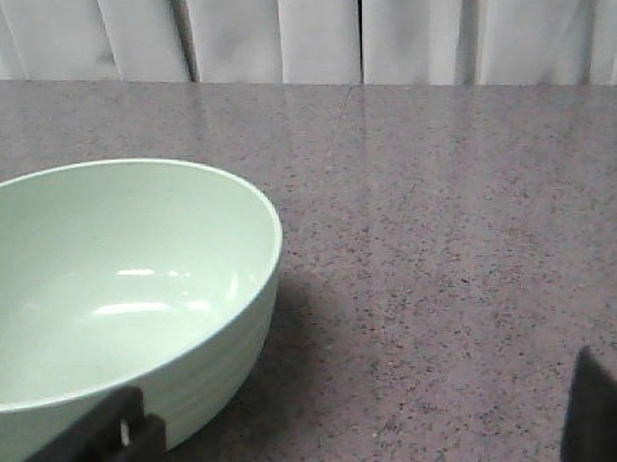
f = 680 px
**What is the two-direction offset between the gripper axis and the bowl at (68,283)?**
6.8 inches left, 3.8 inches down

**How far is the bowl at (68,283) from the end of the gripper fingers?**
13.4 inches

